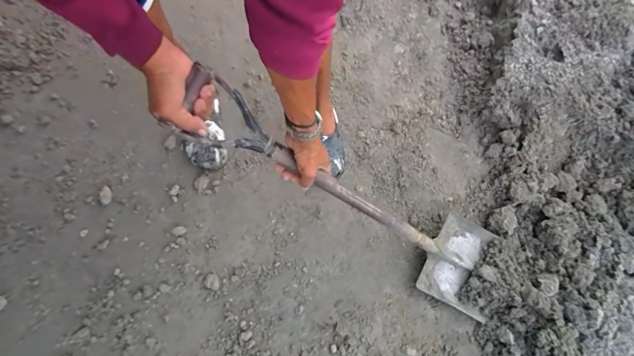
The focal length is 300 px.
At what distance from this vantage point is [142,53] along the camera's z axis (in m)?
0.399

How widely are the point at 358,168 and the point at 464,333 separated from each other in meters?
0.552

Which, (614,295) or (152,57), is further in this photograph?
(614,295)

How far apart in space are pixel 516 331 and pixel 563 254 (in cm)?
25.0

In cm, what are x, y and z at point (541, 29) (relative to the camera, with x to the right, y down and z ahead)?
(69.8, -46.3, 94.4)

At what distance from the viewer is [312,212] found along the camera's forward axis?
91.4cm

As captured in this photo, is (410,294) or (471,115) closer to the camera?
(410,294)

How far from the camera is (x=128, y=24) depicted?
385mm

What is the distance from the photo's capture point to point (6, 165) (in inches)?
35.30

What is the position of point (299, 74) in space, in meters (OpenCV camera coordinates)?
(-0.021, -0.124, 0.362)

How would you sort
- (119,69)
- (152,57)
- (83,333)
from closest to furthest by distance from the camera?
(152,57), (83,333), (119,69)

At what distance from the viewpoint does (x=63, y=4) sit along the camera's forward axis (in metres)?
0.349

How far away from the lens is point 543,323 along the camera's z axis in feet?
2.593

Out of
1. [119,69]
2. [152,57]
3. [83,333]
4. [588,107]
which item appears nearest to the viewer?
[152,57]

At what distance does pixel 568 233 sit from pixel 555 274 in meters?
0.119

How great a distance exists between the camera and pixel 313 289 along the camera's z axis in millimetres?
858

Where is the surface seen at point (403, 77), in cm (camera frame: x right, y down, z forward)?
(29.7, -34.6, 104.4)

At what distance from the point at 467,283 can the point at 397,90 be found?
2.092 feet

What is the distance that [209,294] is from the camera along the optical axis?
835mm

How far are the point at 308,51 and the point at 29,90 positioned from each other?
1105mm

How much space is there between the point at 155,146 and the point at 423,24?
100.8 cm

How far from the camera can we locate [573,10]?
3.107 feet
